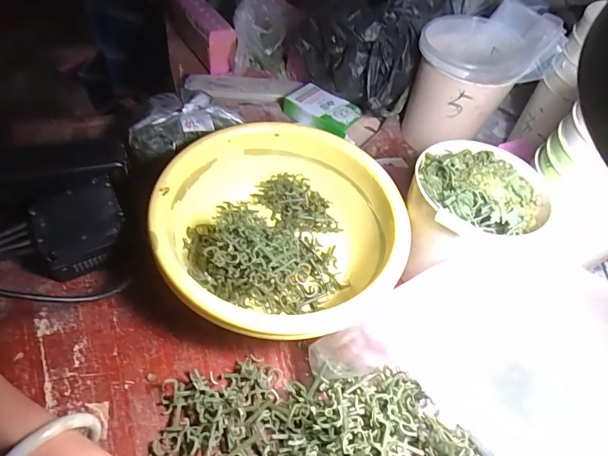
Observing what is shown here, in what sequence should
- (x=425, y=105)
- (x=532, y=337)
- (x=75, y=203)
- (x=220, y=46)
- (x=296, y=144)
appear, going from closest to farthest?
(x=532, y=337)
(x=75, y=203)
(x=296, y=144)
(x=425, y=105)
(x=220, y=46)

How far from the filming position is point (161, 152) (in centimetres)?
42.3

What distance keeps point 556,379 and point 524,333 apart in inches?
1.52

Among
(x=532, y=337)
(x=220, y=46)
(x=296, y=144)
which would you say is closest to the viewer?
(x=532, y=337)

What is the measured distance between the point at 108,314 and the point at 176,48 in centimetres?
56.1

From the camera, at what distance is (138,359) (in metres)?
0.341

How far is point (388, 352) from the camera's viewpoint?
34.8 cm

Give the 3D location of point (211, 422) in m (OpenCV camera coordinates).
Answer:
(-0.071, 0.148, 0.297)

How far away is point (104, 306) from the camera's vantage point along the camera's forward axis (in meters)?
0.364

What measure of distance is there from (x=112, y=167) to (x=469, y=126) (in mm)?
427

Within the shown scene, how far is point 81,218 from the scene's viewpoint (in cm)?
36.1

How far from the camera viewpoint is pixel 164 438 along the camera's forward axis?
0.996 feet

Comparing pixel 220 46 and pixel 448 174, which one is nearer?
pixel 448 174

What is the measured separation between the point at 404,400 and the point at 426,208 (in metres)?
0.161

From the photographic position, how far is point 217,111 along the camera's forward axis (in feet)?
1.509

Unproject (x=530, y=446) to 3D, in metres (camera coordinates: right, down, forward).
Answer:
(0.175, 0.170, 0.319)

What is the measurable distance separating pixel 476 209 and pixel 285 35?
0.422m

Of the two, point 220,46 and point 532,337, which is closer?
point 532,337

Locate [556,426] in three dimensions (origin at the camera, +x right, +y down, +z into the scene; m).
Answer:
(0.192, 0.152, 0.315)

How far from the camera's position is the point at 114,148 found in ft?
1.349

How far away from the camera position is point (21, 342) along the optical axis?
0.334 meters

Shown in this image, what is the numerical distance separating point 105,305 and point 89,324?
0.021m

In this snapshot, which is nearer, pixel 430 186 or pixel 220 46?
pixel 430 186
